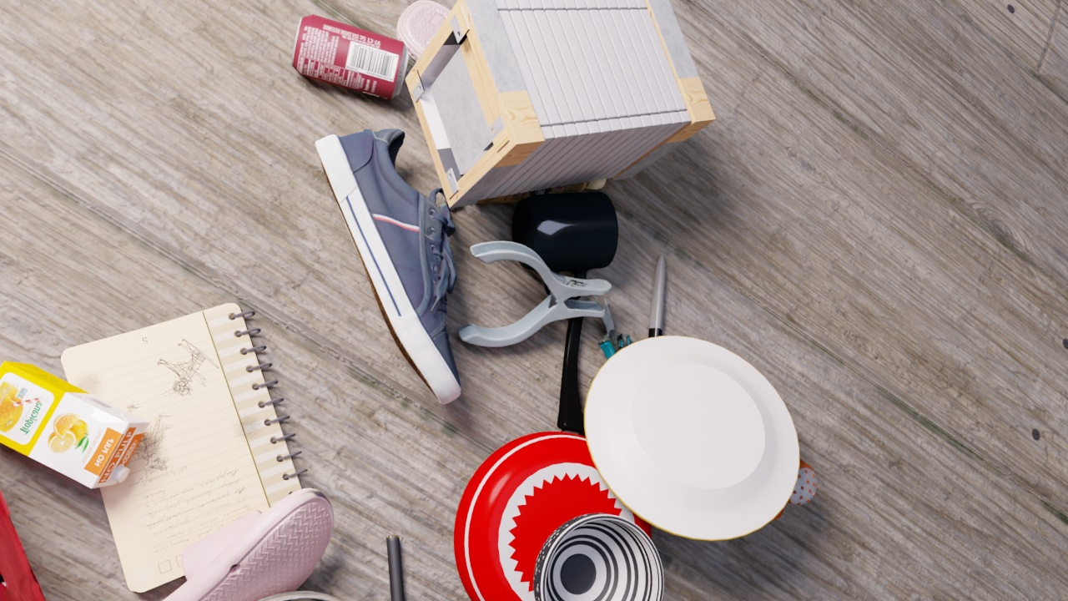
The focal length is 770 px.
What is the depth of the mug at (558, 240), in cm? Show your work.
Edge pixels: (511, 234), (619, 234)
True size across the view: about 11.8 cm
Size in pixels = 619 - 511 = 108 px
Depth = focal length * true size / size in pixels = 770 * 11.8 / 108 = 84.1 cm
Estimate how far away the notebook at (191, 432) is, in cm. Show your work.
Edge pixels: (110, 337), (181, 577)
True size across the view: about 22.8 cm
Size in pixels = sqrt((181 - 110)^2 + (577 - 337)^2) = 250 px
Depth = focal length * true size / size in pixels = 770 * 22.8 / 250 = 70.2 cm
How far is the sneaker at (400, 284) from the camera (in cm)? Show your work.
Edge pixels: (348, 134), (456, 399)
True size across the view: about 28.8 cm
Size in pixels = sqrt((456 - 348)^2 + (399 - 134)^2) = 286 px
Depth = focal length * true size / size in pixels = 770 * 28.8 / 286 = 77.5 cm
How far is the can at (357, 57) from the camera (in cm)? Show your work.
Edge pixels: (295, 41), (405, 74)
True size across the view: about 12.3 cm
Size in pixels = sqrt((405 - 295)^2 + (74 - 41)^2) = 115 px
Depth = focal length * true size / size in pixels = 770 * 12.3 / 115 = 82.4 cm
